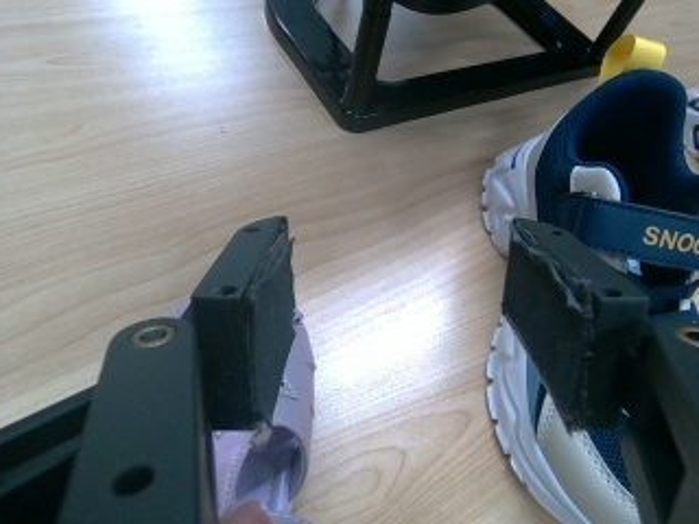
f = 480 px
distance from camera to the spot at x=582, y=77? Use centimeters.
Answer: 39.8cm.
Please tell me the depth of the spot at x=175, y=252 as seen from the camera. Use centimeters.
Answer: 24.0cm.
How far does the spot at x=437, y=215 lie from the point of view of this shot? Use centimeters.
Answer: 28.3cm.
